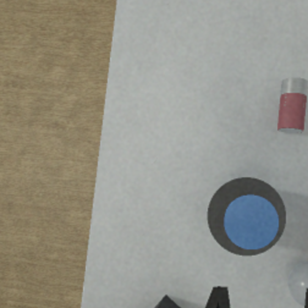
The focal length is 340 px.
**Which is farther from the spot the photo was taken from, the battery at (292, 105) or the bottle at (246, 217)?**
The battery.

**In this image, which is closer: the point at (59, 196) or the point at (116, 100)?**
The point at (116, 100).

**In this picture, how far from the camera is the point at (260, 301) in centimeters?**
32 cm.

